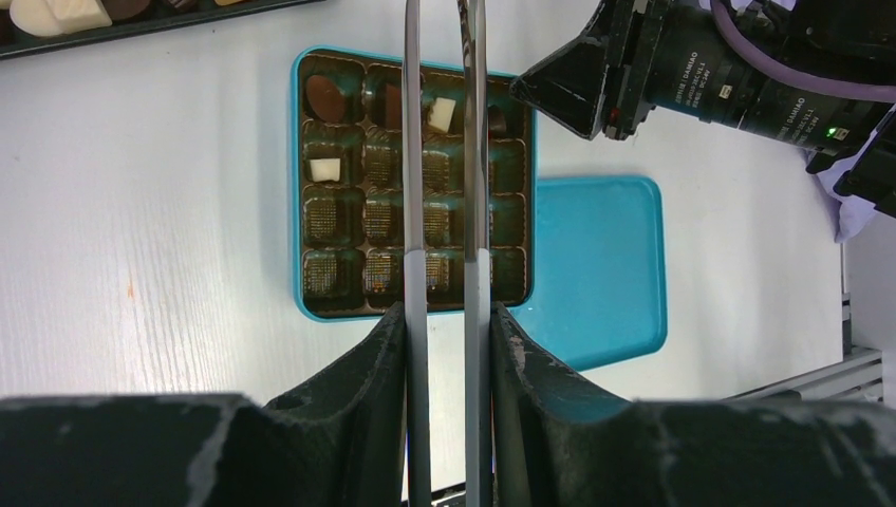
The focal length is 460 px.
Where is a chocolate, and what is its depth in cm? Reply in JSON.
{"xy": [324, 95], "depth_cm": 31.1}
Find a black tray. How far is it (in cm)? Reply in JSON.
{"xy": [29, 44], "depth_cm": 26.2}
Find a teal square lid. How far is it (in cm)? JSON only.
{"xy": [592, 314], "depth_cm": 45.5}
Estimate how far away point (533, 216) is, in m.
0.37
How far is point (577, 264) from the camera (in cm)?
44.6
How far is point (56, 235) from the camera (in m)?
0.29
